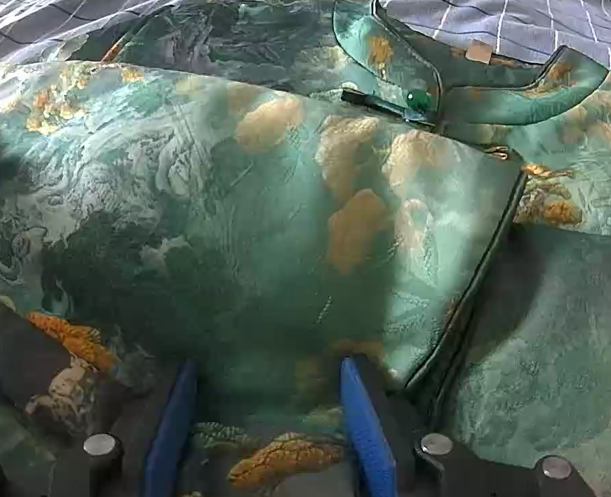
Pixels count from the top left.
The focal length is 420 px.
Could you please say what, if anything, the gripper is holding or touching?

The gripper's fingers are open over the patterned fabric and do not appear to be gripping anything.

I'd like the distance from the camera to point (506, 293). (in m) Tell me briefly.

Looks like 0.118 metres.

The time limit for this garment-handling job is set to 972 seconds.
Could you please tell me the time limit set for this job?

The time limit is 972 seconds.

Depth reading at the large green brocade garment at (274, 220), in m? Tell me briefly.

That's 0.120 metres.

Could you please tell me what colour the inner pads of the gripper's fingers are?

Blue

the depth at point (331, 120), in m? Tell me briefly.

0.129 metres.

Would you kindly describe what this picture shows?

A green patterned garment with a stand-up collar and orange and pale motifs lies on a striped or checked cloth, with two gripper fingers at the bottom of the view.

